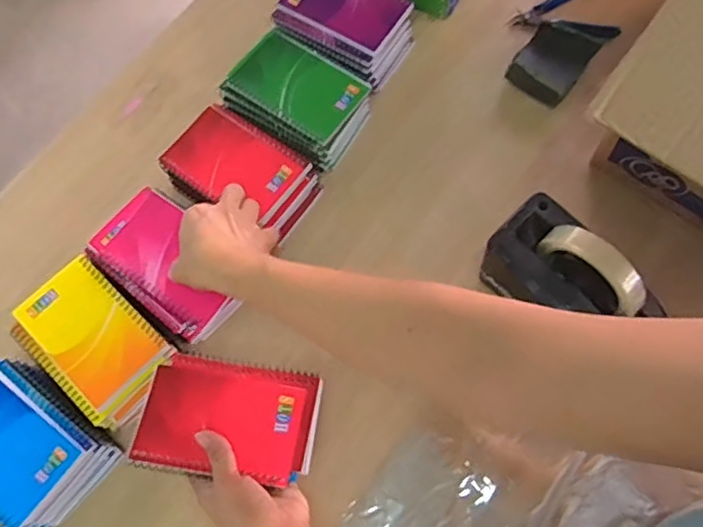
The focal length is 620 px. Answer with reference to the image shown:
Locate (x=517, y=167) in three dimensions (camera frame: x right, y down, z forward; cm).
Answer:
(18.4, -10.7, 67.3)

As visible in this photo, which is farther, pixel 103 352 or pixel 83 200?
pixel 83 200

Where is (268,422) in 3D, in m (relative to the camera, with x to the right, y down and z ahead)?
(-0.070, 0.134, 0.525)

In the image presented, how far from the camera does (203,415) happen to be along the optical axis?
0.526m

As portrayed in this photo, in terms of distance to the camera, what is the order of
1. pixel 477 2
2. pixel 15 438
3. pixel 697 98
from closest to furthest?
pixel 697 98
pixel 15 438
pixel 477 2

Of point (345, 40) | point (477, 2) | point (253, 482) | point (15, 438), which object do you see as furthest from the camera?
point (477, 2)

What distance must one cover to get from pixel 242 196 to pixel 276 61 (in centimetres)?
18.1

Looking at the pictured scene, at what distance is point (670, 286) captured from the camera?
2.033 feet

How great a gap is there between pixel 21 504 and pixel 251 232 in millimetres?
304

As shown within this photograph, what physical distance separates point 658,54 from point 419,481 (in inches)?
15.95

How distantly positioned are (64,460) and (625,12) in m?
0.824

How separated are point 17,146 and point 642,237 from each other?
2115mm

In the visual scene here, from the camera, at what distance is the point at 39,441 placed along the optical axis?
559 millimetres

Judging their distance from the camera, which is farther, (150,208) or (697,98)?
(150,208)

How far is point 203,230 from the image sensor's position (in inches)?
20.48

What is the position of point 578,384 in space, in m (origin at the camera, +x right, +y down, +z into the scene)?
(0.104, 0.056, 0.278)

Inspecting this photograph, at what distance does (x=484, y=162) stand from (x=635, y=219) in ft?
0.573

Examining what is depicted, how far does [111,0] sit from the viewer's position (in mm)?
2265

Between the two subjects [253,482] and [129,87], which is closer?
[253,482]

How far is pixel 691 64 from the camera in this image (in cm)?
38.5

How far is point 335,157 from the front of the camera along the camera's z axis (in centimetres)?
67.1

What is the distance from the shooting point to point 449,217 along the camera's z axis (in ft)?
2.126

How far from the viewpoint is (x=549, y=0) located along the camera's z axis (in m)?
0.760
